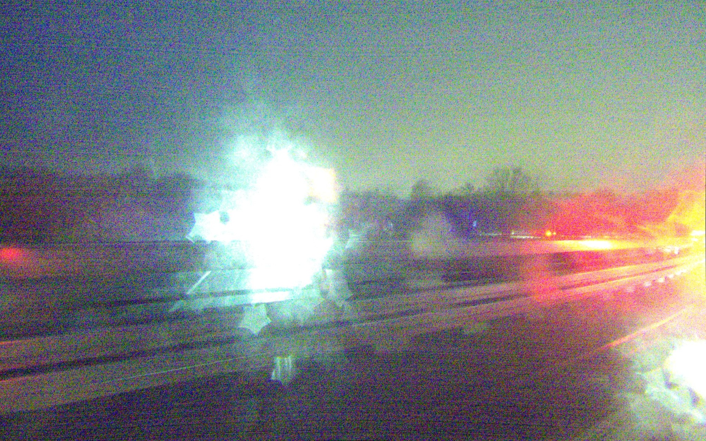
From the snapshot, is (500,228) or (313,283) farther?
(500,228)

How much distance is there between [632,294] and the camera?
7.89 meters

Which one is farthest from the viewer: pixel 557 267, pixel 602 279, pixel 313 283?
pixel 557 267

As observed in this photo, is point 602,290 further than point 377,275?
Yes

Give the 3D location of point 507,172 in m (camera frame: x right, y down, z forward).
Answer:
(17.59, -5.63, 41.86)

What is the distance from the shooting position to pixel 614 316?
6.14 metres

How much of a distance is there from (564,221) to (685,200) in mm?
28655

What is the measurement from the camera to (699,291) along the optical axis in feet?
29.5

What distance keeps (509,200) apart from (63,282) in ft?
144

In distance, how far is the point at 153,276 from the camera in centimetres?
237

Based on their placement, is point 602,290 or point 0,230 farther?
point 0,230

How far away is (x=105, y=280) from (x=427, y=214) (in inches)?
103

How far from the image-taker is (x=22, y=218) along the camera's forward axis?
28.3m

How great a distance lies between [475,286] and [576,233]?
119 ft

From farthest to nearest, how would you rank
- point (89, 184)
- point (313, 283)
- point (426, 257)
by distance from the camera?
1. point (89, 184)
2. point (426, 257)
3. point (313, 283)

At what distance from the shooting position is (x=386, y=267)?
11.2 feet

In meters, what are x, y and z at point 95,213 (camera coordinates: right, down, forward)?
(-29.34, -1.03, 40.73)

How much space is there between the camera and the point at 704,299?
8062 mm

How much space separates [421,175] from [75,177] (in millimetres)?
48437

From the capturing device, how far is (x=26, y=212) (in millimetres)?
28209

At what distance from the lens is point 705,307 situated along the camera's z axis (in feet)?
24.4

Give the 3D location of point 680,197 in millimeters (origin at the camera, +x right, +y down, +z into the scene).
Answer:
(44867, -3442, 49939)

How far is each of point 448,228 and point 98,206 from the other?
1935 inches
